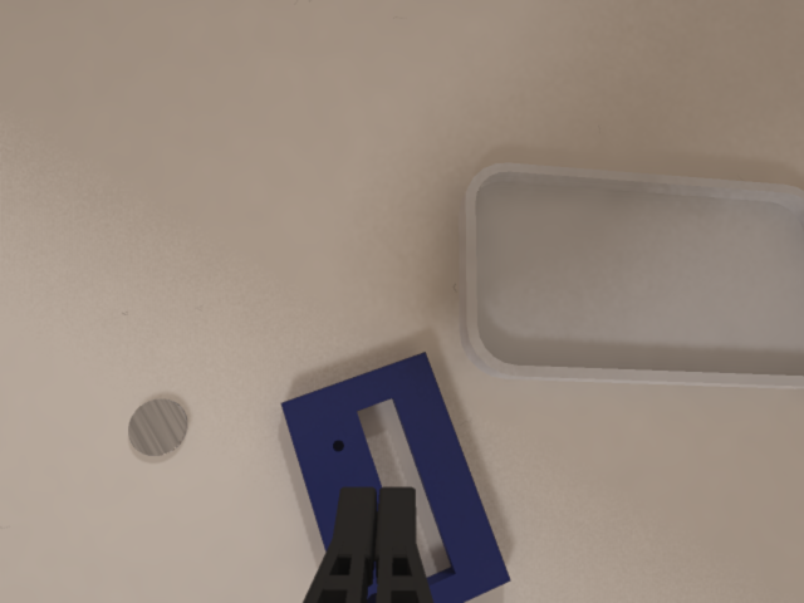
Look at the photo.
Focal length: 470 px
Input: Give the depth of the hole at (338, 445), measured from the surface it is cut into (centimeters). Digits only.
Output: 0.5
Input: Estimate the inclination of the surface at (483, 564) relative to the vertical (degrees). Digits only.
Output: 90
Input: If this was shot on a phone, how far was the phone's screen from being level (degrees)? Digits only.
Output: 15
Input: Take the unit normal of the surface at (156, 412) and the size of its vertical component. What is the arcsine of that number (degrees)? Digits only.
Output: 90
